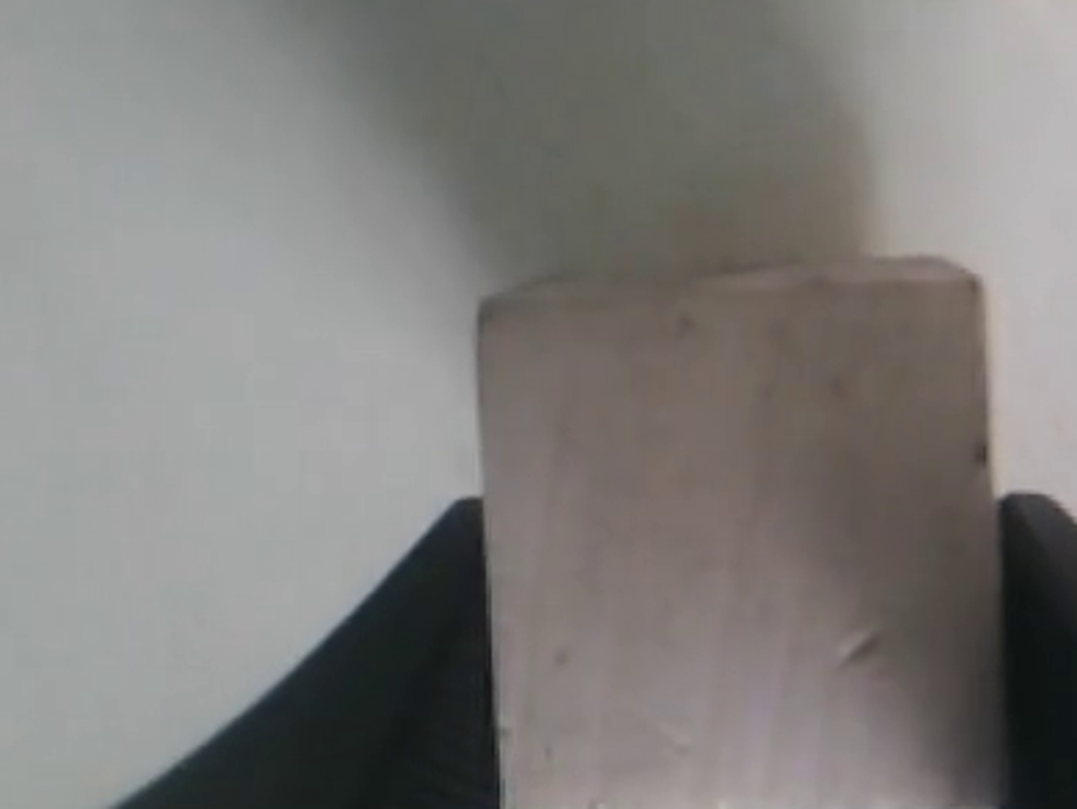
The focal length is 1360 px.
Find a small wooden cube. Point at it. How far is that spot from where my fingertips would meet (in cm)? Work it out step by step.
Where the fingertips would meet: pixel (753, 602), depth ~ 12.0 cm
Small wooden cube: pixel (735, 468), depth ~ 9.8 cm
Forward = object depth - fingertip depth = 9.8 - 12.0 = -2.2 cm
Right of the fingertips ~ -0.2 cm
Down from the fingertips ~ -1.6 cm
Straight-line distance = sqrt(forward**2 + right**2 + down**2) = sqrt((-2.2)**2 + (-0.2)**2 + (-1.6)**2) = 2.7 cm
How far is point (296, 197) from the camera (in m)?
0.16
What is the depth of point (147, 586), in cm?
16.0
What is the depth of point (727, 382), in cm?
9.8
